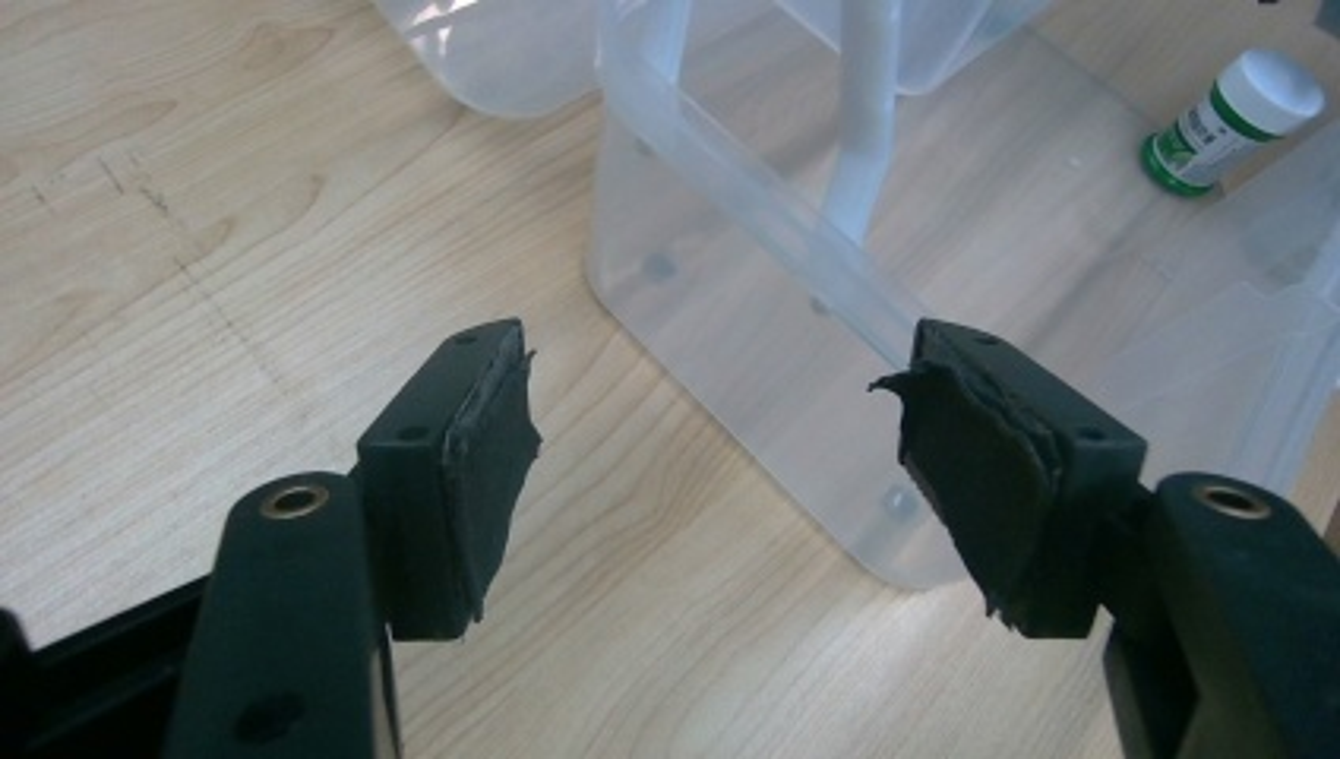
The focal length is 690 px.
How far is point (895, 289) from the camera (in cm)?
14.5
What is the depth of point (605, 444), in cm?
22.4
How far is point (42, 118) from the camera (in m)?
0.237
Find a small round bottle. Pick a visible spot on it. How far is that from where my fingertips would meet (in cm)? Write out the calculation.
Where the fingertips would meet: at (700, 350), depth ~ 10.8 cm
Small round bottle: at (1230, 124), depth ~ 30.2 cm
Ahead = object depth - fingertip depth = 30.2 - 10.8 = 19.4 cm
Right of the fingertips ~ 24.4 cm
Down from the fingertips ~ -10.9 cm
Straight-line distance = sqrt(ahead**2 + right**2 + down**2) = sqrt(19.4**2 + 24.4**2 + (-10.9)**2) = 33.0 cm
